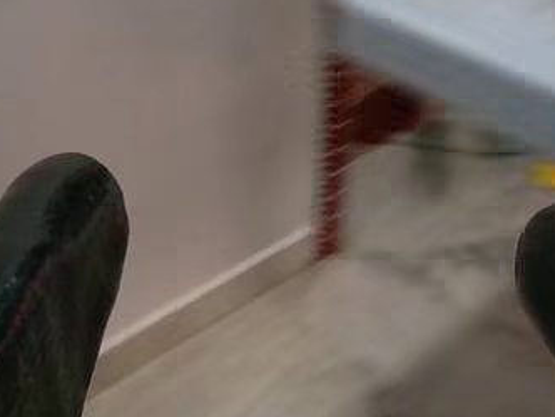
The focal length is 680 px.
From the viewpoint of this shot, is the spot at column 109, row 238 under 2 inches away? No.
From the viewpoint of this shot, is the spot at column 206, row 288 under 30 inches away? No.
From the viewpoint of this shot, is the spot at column 24, row 275 under 1.4 inches away? No.
From the viewpoint of this shot, is the spot at column 106, row 235 under 3 inches away? No.
From the viewpoint of this shot, is the spot at column 81, row 334 under 1.7 inches away? No.
From the viewpoint of this shot, is the spot at column 475, row 69 under 9 inches away? No.
please estimate depth for the spot at column 522, row 270 The spot at column 522, row 270 sits 4.2 inches from the camera.
Calculate the distance from the spot at column 24, row 275 to the spot at column 81, row 334. The estimated distance from the spot at column 81, row 334 to the spot at column 24, row 275 is 0.6 inches.
